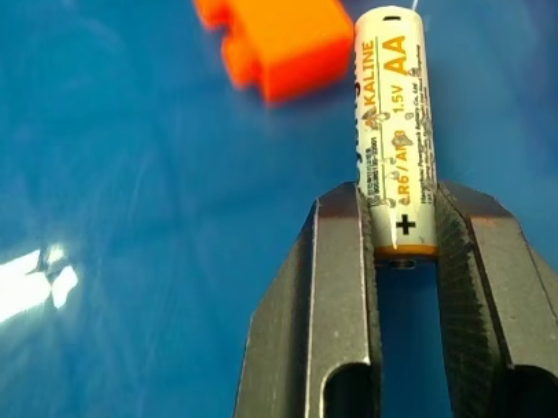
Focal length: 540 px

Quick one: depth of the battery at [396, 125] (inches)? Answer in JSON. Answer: {"value_in": 3.9}
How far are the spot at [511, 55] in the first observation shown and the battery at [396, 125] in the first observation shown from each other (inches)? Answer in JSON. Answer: {"value_in": 1.8}
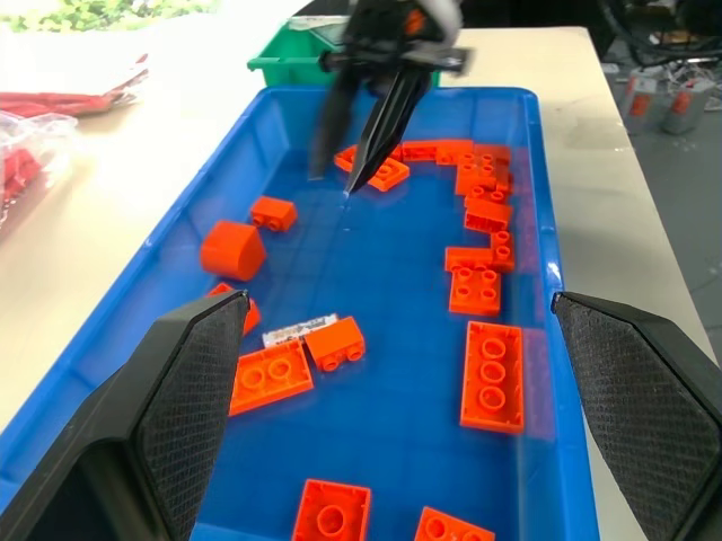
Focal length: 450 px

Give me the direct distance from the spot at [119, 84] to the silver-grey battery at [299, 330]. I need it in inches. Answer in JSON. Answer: {"value_in": 17.5}
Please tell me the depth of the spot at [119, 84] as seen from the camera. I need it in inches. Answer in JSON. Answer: {"value_in": 20.3}
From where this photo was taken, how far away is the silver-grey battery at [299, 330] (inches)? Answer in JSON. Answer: {"value_in": 10.1}
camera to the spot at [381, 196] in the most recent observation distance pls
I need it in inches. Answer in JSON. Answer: {"value_in": 13.6}
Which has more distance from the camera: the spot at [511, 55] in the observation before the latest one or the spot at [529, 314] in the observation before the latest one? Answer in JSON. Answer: {"value": "spot at [511, 55] in the observation before the latest one"}
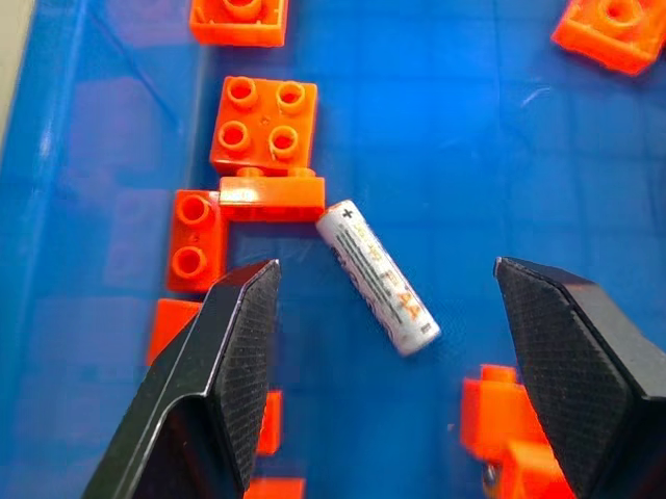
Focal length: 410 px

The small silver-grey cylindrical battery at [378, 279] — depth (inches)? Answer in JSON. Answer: {"value_in": 4.8}
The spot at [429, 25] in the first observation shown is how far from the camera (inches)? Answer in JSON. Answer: {"value_in": 5.0}
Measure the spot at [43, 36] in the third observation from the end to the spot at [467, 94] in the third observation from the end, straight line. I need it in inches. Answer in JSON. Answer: {"value_in": 3.9}
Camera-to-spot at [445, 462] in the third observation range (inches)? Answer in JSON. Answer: {"value_in": 4.8}
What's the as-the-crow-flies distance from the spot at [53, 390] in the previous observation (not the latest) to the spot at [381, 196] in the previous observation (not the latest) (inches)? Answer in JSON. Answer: {"value_in": 9.6}
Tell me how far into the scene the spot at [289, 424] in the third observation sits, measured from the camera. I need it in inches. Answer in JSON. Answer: {"value_in": 4.8}
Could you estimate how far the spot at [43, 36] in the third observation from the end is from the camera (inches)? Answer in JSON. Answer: {"value_in": 5.0}
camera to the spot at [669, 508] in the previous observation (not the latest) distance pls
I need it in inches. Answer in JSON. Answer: {"value_in": 2.5}
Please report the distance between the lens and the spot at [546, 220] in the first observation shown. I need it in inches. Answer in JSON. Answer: {"value_in": 4.3}
